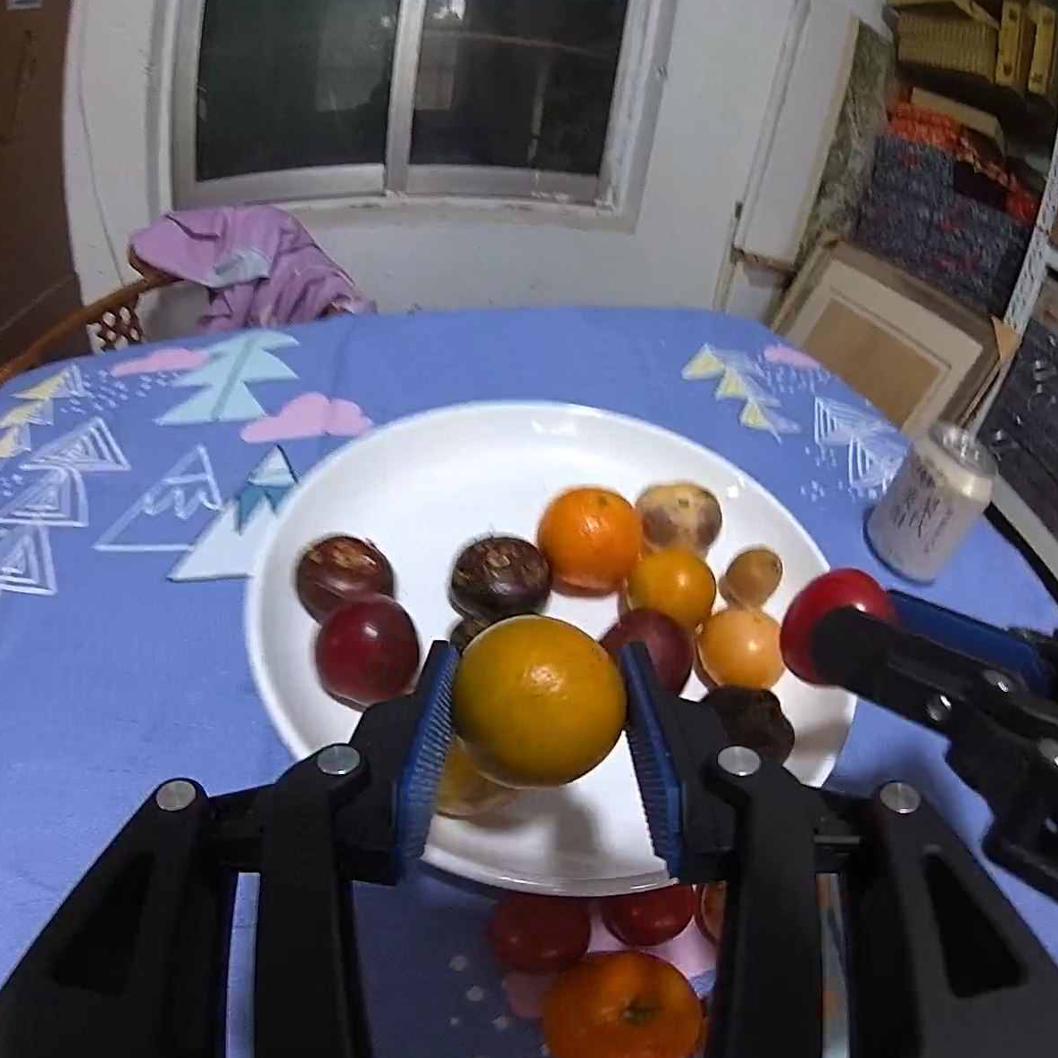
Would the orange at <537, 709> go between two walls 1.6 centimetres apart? no
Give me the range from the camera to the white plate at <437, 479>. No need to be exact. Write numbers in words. twenty-eight centimetres
